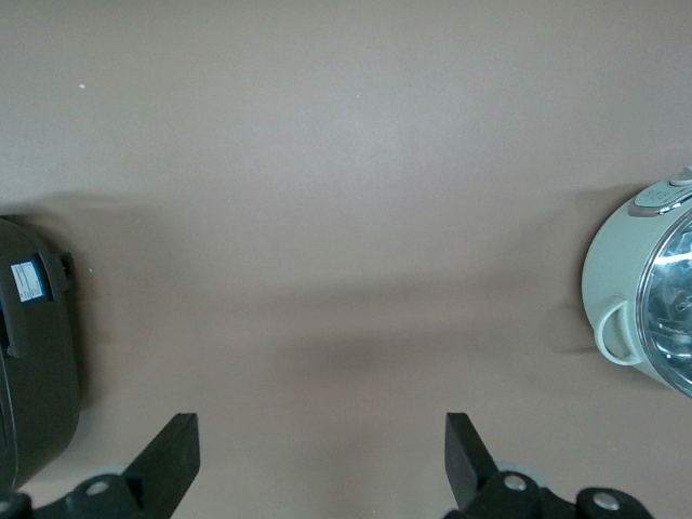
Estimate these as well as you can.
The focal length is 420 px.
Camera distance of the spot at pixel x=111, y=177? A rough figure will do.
56 cm
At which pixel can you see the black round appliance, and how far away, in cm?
x=38, y=367, 50 cm
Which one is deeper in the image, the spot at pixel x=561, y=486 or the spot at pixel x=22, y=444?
The spot at pixel x=561, y=486
